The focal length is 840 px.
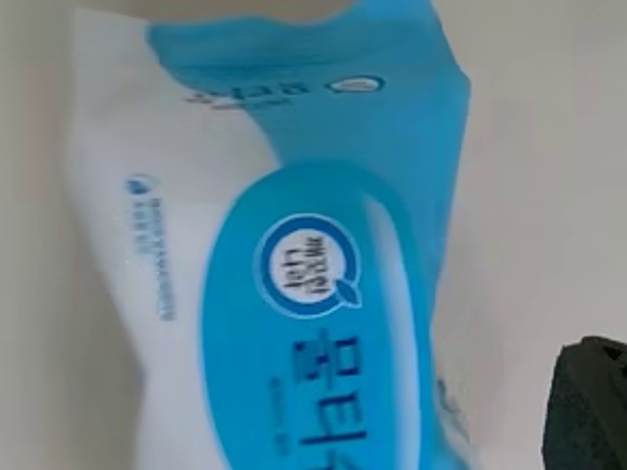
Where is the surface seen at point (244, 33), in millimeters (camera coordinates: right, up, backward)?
(-15, 42, -181)

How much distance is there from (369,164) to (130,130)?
4.6 cm

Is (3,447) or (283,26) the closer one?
(283,26)

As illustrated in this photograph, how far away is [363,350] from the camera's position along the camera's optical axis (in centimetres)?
16.6

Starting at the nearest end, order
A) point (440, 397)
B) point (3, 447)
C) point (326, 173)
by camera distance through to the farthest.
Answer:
point (326, 173) → point (440, 397) → point (3, 447)

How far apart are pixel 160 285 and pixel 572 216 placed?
125mm

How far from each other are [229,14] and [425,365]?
0.312 feet

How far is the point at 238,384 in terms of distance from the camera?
164mm

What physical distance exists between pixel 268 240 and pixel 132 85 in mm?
41

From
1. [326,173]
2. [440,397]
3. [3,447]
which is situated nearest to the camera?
[326,173]

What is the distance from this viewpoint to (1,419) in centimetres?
20.3

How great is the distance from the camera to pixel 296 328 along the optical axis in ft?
0.54

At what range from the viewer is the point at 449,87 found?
0.567ft

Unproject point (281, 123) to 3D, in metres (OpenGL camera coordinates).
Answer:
(-0.006, 0.021, -0.164)

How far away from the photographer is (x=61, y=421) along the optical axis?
20.7cm

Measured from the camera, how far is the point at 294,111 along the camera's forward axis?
16.6 cm

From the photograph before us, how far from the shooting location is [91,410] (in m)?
0.21

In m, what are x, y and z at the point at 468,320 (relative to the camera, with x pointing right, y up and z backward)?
(0.042, -0.024, -0.231)

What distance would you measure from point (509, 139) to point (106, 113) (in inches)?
4.39

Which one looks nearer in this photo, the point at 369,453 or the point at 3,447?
the point at 369,453

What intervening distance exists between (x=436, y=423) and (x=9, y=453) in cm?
10.7

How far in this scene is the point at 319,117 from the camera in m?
0.17

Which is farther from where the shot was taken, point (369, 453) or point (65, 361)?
point (65, 361)
